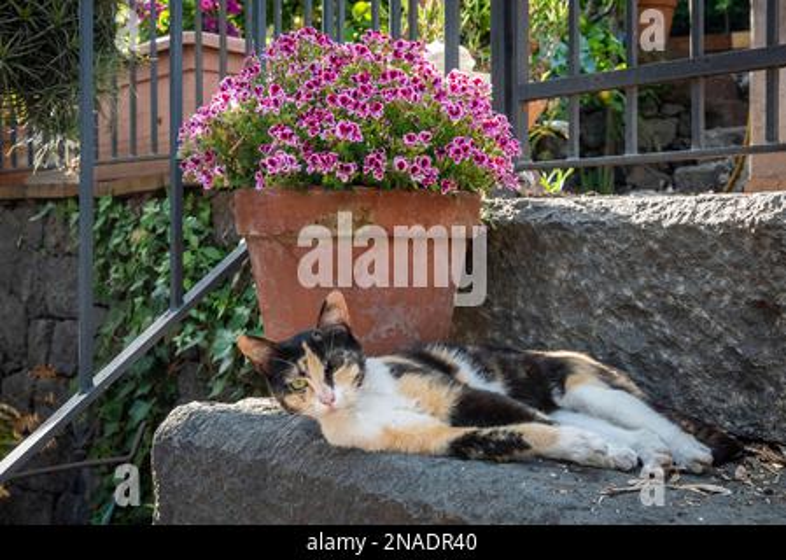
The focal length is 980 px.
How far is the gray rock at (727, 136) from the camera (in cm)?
655.1
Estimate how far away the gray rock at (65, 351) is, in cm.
456.2
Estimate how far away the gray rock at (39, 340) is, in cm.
471.1
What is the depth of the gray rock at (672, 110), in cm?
755.5
